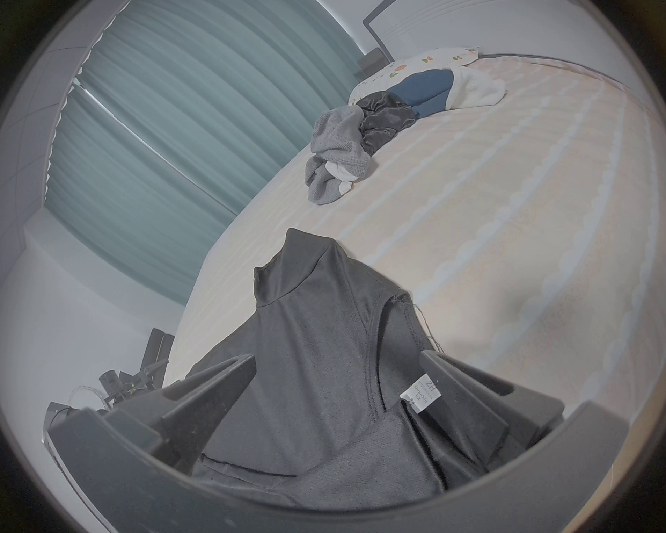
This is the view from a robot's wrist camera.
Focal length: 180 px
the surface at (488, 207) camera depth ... 14.8 centimetres
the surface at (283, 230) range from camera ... 43.5 centimetres
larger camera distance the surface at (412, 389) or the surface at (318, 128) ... The surface at (318, 128)
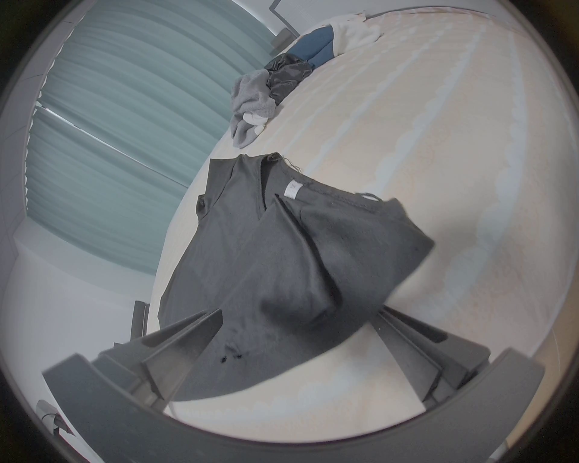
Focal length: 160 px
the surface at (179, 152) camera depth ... 119.8 centimetres
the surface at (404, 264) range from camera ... 7.1 centimetres
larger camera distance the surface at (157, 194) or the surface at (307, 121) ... The surface at (157, 194)
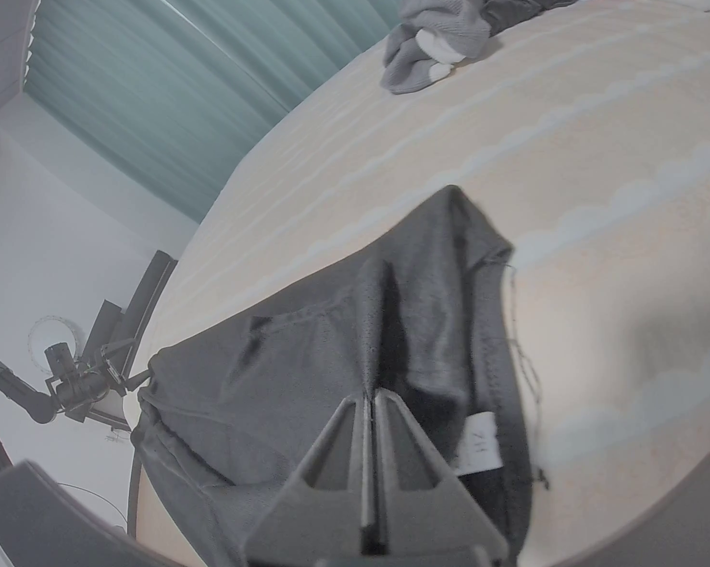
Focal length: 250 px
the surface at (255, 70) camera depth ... 112.4 centimetres
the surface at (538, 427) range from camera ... 6.7 centimetres
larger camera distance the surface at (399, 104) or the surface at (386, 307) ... The surface at (399, 104)
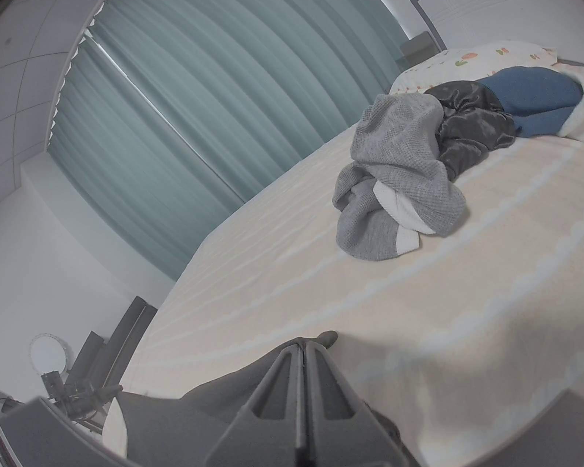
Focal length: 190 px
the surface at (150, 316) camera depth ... 175.7 centimetres
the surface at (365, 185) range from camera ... 26.6 centimetres
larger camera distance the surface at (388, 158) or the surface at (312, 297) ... The surface at (312, 297)
